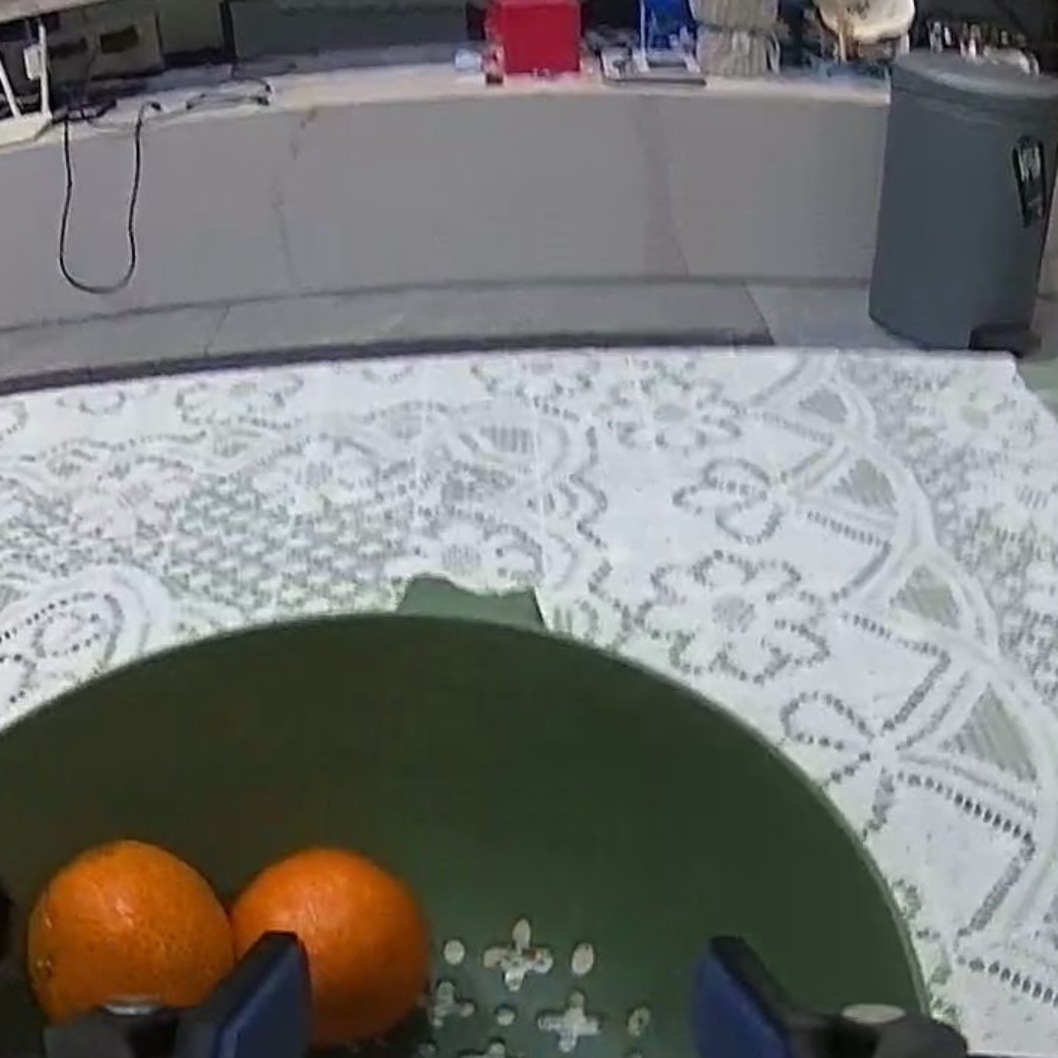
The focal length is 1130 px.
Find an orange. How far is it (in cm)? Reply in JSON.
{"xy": [359, 925], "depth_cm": 22.7}
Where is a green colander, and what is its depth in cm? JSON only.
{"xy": [577, 817], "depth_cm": 24.4}
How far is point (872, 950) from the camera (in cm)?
17.8
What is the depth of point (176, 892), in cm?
21.8
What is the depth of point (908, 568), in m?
0.381
